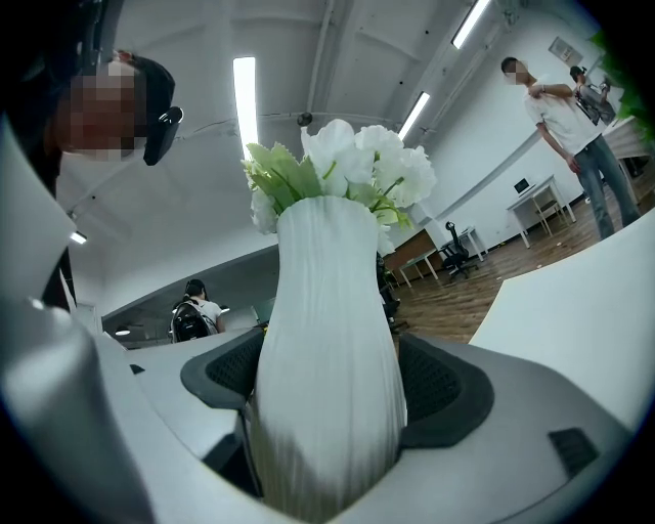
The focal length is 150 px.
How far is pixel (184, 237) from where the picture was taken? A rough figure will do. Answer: I'd estimate 2.4 m.
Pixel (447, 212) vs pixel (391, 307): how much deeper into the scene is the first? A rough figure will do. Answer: Looks like 1.4 m.
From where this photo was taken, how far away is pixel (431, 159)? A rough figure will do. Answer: 3.0 m.
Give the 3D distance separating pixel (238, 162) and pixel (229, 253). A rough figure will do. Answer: The distance is about 1.7 m.
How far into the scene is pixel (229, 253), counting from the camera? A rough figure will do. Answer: Around 2.6 m.
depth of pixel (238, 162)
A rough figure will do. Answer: About 2.3 m from the camera.
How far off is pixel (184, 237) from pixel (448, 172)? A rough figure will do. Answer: ~6.0 m
